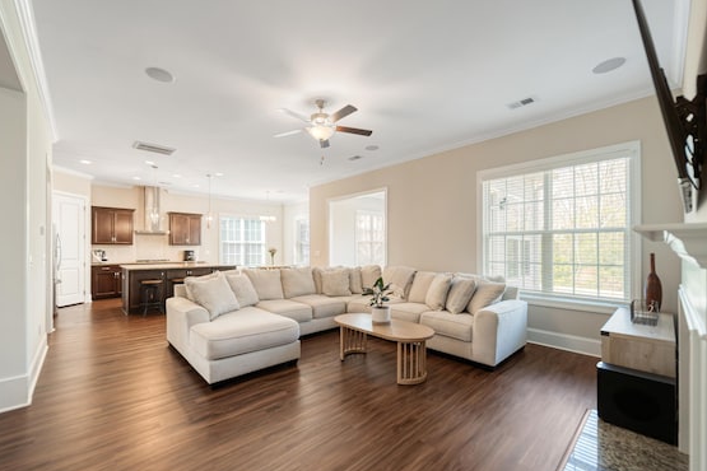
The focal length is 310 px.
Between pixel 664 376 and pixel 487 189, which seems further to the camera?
pixel 487 189

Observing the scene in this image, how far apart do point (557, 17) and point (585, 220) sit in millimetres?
2405

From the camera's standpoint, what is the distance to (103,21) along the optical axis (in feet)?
7.34

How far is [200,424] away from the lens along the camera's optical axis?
84.3 inches

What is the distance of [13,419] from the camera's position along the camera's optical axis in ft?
6.98

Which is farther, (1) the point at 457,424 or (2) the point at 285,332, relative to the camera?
(2) the point at 285,332

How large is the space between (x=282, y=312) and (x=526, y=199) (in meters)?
3.60

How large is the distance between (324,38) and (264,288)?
334 cm

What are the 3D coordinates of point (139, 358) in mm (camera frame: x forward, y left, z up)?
(3376, 2445, -1407)

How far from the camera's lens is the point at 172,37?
2.42 metres

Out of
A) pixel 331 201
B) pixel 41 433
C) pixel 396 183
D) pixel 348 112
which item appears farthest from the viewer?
pixel 331 201

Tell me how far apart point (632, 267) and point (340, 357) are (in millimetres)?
3320

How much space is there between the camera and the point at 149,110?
3.64m

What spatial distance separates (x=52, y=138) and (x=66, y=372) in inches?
134

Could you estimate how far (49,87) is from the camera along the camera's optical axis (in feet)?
10.2

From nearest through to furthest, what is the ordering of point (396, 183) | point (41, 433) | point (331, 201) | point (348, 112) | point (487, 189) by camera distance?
1. point (41, 433)
2. point (348, 112)
3. point (487, 189)
4. point (396, 183)
5. point (331, 201)

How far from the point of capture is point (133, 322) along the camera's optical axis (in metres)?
5.02

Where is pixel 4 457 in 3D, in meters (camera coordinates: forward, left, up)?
(1.75, 2.13, -1.36)

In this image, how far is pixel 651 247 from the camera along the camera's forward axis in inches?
132

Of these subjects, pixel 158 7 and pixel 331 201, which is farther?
pixel 331 201

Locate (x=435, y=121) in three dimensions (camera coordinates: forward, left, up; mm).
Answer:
(4097, -1035, 1453)

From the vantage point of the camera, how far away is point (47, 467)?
5.52 feet

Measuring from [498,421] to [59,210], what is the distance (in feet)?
27.0
